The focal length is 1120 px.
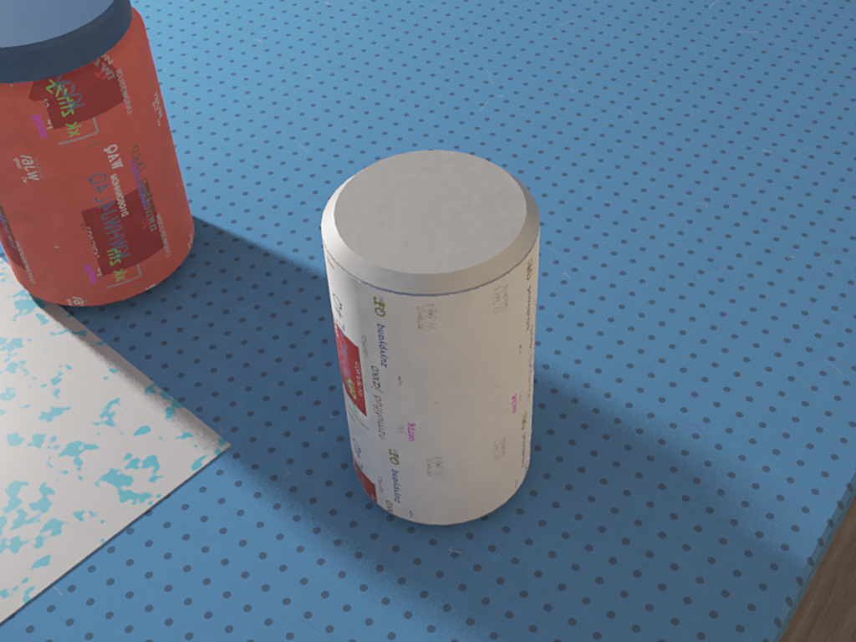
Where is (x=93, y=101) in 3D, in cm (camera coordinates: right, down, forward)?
(-12.5, -8.2, 41.7)

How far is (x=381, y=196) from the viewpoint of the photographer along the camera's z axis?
1.118ft

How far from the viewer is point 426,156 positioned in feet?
1.162

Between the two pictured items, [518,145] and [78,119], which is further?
[518,145]

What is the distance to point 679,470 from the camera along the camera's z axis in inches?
16.33

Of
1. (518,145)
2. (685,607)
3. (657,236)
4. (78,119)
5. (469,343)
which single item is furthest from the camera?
(518,145)

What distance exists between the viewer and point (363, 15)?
0.653 metres

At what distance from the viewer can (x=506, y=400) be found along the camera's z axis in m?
0.362

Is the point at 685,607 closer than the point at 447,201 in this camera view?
No

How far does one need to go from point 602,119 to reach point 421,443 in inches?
10.53

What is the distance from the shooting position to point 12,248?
46.9cm

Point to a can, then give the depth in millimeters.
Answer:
(435,330), 326 millimeters

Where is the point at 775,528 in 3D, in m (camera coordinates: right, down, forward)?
(0.123, 0.073, 0.395)

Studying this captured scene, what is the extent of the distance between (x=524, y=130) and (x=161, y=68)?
0.208 meters

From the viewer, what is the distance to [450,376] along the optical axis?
341mm

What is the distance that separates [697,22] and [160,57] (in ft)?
0.996

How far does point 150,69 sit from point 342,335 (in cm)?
16.1

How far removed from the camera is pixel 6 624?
1.247 feet
